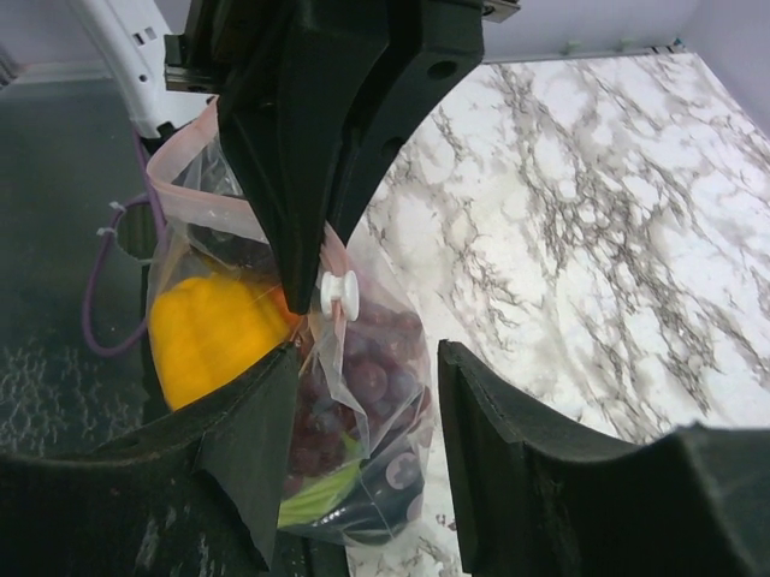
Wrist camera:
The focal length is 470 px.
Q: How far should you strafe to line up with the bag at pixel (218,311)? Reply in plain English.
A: Around 8.1 cm left.
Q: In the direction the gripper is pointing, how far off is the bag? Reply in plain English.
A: Something like 6.6 cm.
